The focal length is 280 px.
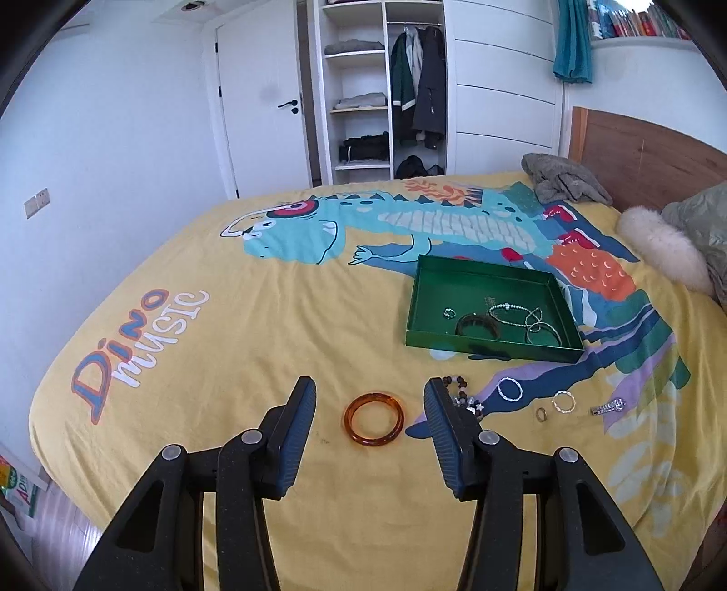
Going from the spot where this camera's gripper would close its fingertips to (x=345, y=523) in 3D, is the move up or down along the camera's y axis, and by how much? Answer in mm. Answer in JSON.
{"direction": "down", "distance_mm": 192}

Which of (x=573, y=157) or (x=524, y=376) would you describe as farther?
(x=573, y=157)

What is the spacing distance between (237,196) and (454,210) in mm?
2178

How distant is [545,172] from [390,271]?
0.742 m

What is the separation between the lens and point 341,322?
467 mm

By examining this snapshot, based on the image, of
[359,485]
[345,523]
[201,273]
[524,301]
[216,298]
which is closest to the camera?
[345,523]

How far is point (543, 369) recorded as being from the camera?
36.5 centimetres

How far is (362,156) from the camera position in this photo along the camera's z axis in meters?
1.594

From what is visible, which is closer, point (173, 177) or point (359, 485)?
point (359, 485)

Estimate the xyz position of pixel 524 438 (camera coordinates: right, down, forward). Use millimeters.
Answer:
(197, 165, 290)

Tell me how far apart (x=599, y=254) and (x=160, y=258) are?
1310 mm

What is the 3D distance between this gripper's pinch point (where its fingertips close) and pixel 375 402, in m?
0.242

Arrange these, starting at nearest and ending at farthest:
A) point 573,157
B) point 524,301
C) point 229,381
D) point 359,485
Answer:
point 359,485, point 229,381, point 524,301, point 573,157

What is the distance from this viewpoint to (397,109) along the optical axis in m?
1.326

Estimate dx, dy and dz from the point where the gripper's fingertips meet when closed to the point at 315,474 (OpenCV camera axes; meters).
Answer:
(-0.062, 0.154, 0.147)

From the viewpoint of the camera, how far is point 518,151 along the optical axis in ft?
4.244

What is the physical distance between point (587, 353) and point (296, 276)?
57.7 cm

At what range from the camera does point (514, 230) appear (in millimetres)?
707

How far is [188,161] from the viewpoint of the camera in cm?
161.4

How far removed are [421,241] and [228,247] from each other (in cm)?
54.4

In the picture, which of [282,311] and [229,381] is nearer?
[229,381]

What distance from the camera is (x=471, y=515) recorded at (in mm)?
228

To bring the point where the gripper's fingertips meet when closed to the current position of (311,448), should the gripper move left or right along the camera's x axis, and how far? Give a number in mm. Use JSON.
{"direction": "left", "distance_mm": 70}

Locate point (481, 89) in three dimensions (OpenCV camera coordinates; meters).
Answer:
(0.620, -1.217, 1.100)

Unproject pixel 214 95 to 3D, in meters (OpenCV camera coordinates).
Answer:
(-1.317, -1.816, 1.574)

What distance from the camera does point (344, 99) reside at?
1.492m

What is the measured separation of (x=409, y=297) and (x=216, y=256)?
1.810 ft
